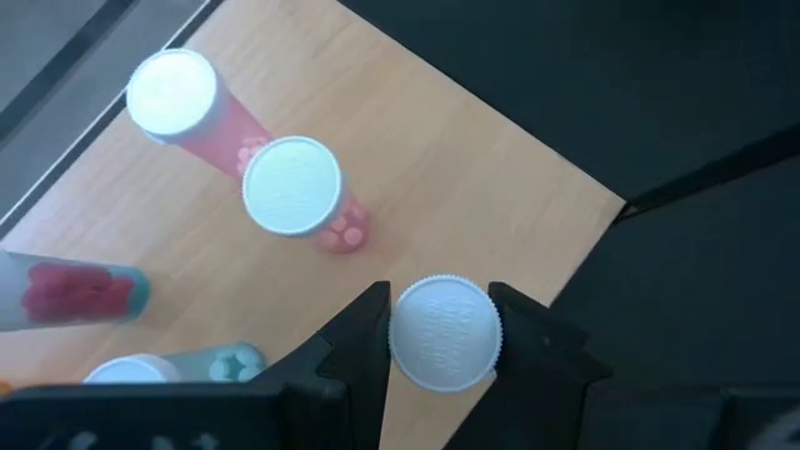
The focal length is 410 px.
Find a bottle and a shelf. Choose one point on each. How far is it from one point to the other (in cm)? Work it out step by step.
Bottle: at (445, 331), depth ≈ 9.1 cm
Shelf: at (500, 186), depth ≈ 16.3 cm
Gap in the image plane ≈ 5.0 cm
Depth gap = 16.3 − 9.1 = 7.2 cm
Total distance = √(gap in the image plane² + depth gap²) = √(5.0² + 7.2²) = 8.8 cm
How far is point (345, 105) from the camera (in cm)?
17.2
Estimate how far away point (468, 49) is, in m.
0.19
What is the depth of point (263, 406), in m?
0.04
